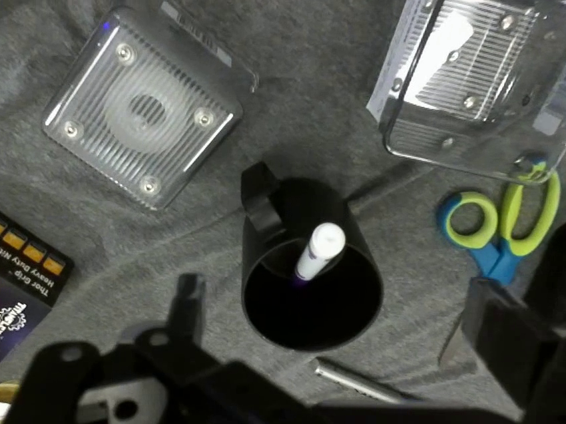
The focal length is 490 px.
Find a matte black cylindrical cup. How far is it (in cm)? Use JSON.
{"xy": [315, 202], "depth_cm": 33.4}
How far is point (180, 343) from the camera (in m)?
0.114
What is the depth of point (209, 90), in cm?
26.2
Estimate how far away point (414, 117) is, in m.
0.282
